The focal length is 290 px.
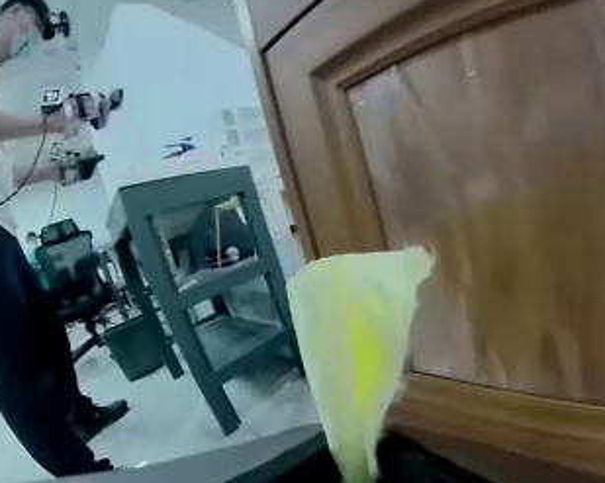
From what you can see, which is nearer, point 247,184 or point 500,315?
point 500,315

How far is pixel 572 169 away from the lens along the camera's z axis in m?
0.08

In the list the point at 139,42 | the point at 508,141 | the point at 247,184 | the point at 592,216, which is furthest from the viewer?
the point at 139,42

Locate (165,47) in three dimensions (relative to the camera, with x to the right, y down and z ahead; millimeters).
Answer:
(-1802, -2466, 3444)

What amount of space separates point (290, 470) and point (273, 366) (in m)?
1.19

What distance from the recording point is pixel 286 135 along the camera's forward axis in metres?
0.19

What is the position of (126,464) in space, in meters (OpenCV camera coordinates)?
(-0.617, 0.701, 0.771)

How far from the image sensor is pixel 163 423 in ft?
3.20

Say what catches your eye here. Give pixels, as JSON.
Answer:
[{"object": "yellow cloth", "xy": [359, 329]}]

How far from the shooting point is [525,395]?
0.11 metres

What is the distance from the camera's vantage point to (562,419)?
93 millimetres

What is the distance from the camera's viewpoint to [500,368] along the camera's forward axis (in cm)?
11.9

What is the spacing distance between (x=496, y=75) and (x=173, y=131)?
4.09 metres

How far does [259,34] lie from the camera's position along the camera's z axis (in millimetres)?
185

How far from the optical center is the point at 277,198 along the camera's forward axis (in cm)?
422.9

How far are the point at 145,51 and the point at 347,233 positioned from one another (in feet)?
14.20

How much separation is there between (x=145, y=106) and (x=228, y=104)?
1140 millimetres

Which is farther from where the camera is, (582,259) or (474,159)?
(474,159)
